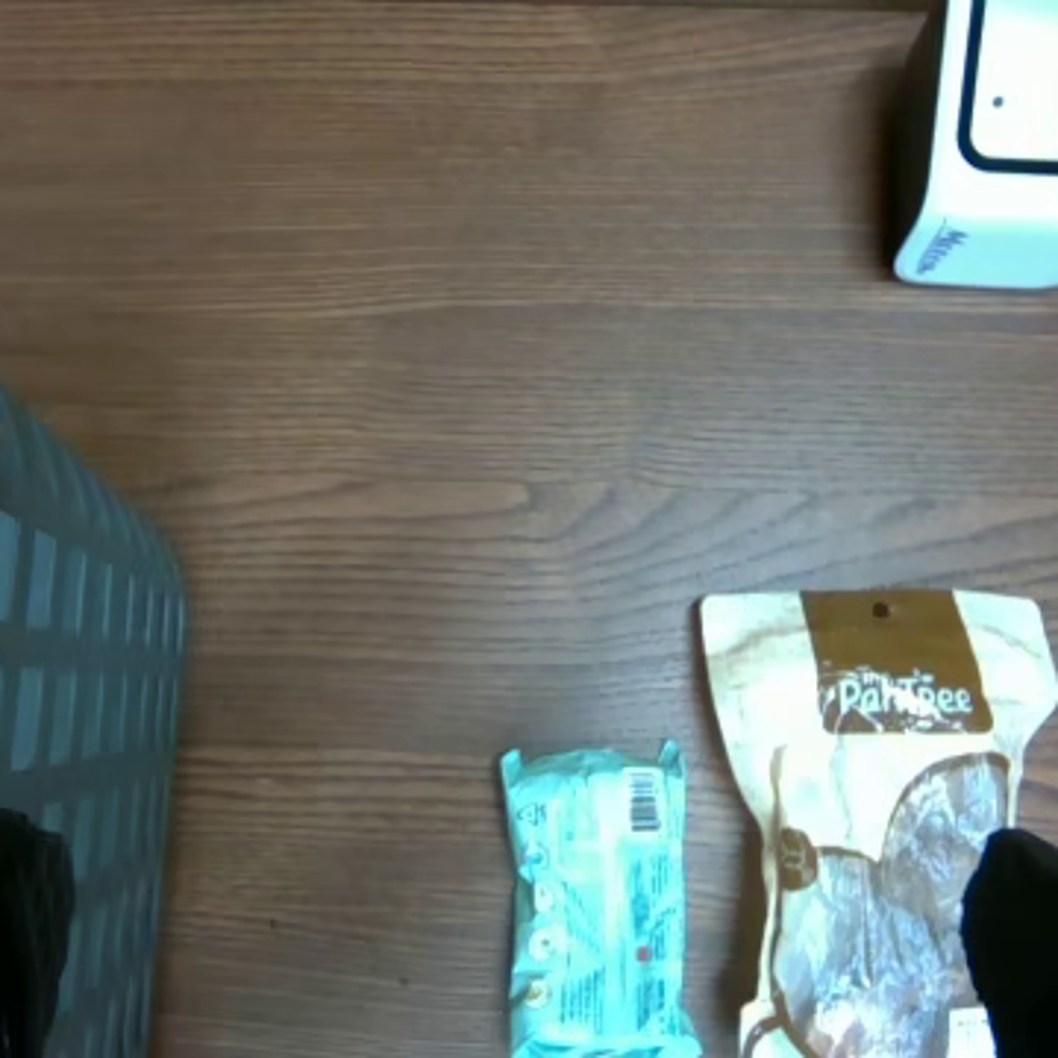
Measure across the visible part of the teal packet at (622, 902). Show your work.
Real span ≈ 6.8 cm
Endpoints: (514, 907), (682, 900)
Span in the image = √((682 − 514)² + (907 − 900)²) = 168 px
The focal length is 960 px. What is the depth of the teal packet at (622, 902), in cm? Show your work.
Depth = focal length × real span ÷ span in the image = 960 × 6.8 ÷ 168 = 38.9 cm
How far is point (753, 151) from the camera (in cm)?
47.0
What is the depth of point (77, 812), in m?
0.279
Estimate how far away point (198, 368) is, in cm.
45.3
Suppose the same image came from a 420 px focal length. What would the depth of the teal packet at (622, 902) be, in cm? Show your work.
Depth = focal length × real span ÷ span in the image = 420 × 6.8 ÷ 168 = 17.0 cm
